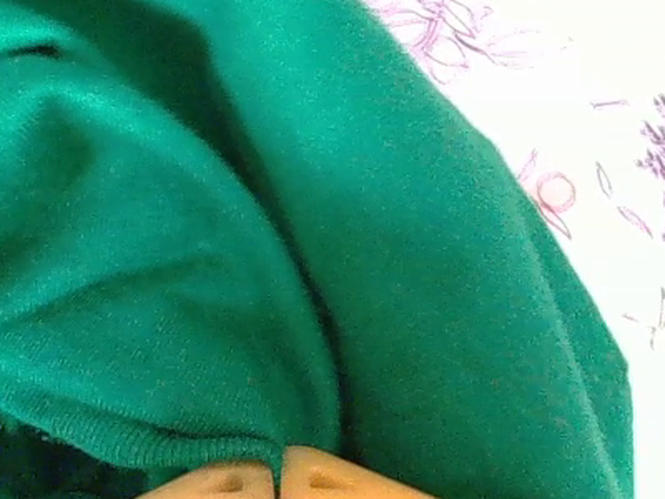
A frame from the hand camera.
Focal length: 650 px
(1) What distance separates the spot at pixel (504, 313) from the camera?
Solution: The camera is 9.3 cm from the spot at pixel (504, 313).
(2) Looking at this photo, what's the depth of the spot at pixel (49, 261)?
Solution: I'd estimate 8.8 cm.
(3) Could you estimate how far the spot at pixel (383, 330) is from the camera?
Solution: About 9.6 cm.
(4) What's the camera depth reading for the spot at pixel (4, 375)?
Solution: Roughly 8.7 cm.
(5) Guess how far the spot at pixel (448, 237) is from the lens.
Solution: It's about 9.3 cm away.
